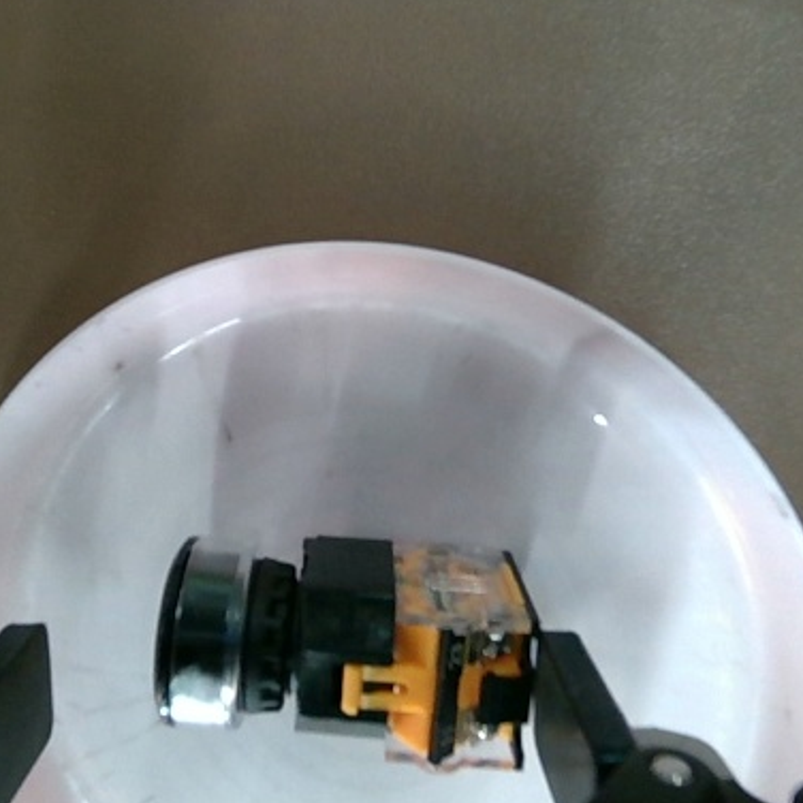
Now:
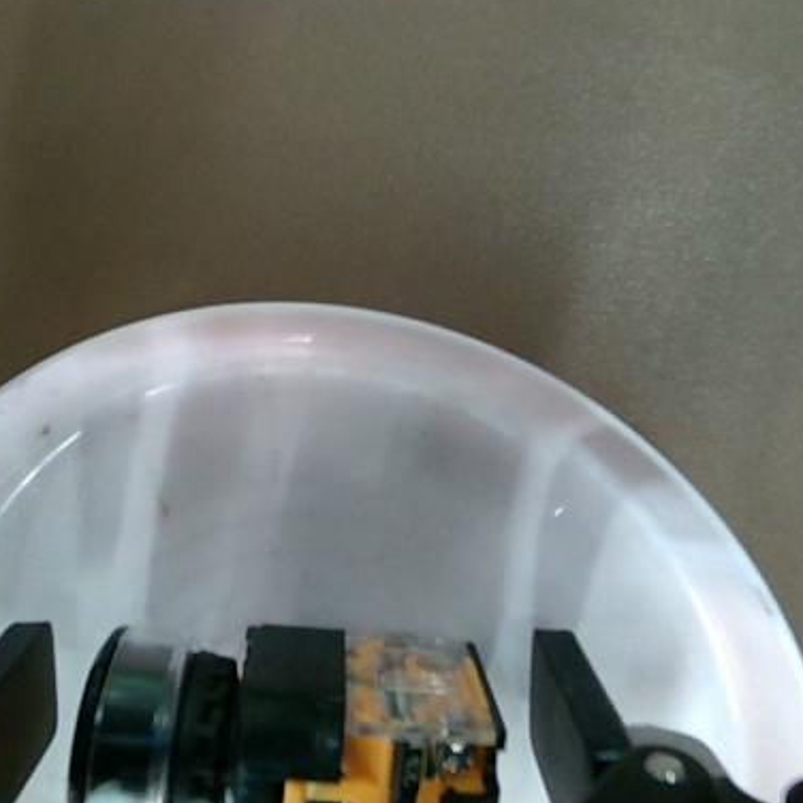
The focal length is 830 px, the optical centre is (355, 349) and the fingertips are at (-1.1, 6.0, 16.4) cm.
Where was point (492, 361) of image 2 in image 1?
[528, 293]
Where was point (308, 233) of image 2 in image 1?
[353, 178]
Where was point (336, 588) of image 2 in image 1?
[386, 500]
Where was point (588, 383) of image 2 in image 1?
[618, 310]
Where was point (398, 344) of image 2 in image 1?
[439, 279]
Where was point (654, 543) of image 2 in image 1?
[680, 458]
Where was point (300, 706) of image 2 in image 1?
[353, 603]
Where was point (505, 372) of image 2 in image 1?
[540, 302]
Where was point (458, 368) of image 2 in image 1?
[496, 299]
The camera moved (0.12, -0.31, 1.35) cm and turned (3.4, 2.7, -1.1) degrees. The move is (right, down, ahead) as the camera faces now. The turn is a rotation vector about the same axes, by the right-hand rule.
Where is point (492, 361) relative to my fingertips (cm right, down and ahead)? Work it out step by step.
Same point in image 1: (528, 293)
Lens distortion: small, but there's too little parallax to triangulate reliably
Estimated depth ≈ 14.4 cm
Right of the camera = (x − centre x) × depth / focal length = (492 − 355) × 14.4 / 830 = 2.4 cm
Down from the camera = (y − centre y) × depth / focal length = (361 − 349) × 14.4 / 830 = 0.2 cm
Offset = (right, down, depth) − fingertips = (2.4, 0.2, 14.4) − (-1.1, 6.0, 16.4) = (3.5, -5.8, -2.0) cm
If I closed now, would that point be between the fingertips? no
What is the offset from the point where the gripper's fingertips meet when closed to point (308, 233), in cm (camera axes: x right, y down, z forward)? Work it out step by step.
Same point in image 1: (353, 178)
Lens distortion: small
Corrected for the turn = (353, 178) rotated by (-3.4, -2.7, 1.1) degrees = (317, 228)
Parallax in x = 317 − 308 = 9 px, too small to triangulate
Estimated depth ≈ 15.8 cm
Right of the camera = (x − centre x) × depth / focal length = (308 − 355) × 15.8 / 830 = -0.9 cm
Down from the camera = (y − centre y) × depth / focal length = (233 − 349) × 15.8 / 830 = -2.2 cm
Offset = (right, down, depth) − fingertips = (-0.9, -2.2, 15.8) − (-1.1, 6.0, 16.4) = (0.2, -8.2, -0.6) cm
If I closed now, would that point be between the fingertips? no
